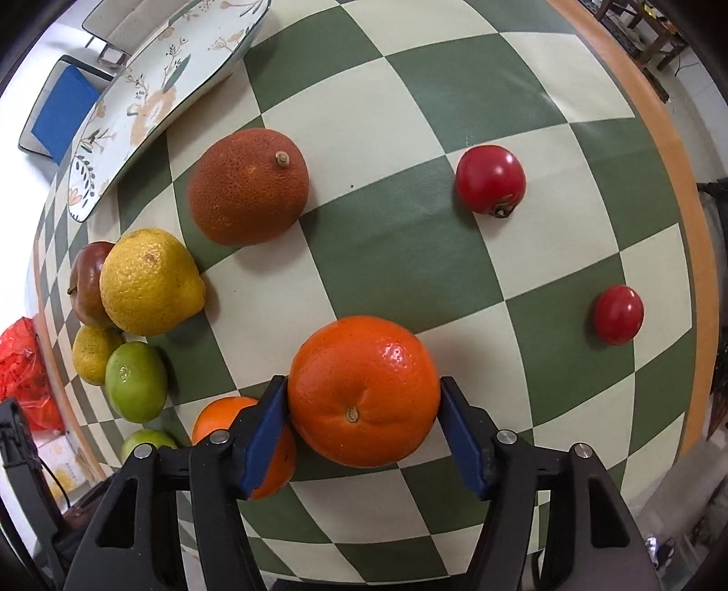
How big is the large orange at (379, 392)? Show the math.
Actual size ≈ 5.6 cm
Opposite edges: (287, 392), (440, 392)
Size in the image = 440 - 287 = 153 px
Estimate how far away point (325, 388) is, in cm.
9.2
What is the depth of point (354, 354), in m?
0.09
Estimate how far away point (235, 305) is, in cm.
15.0
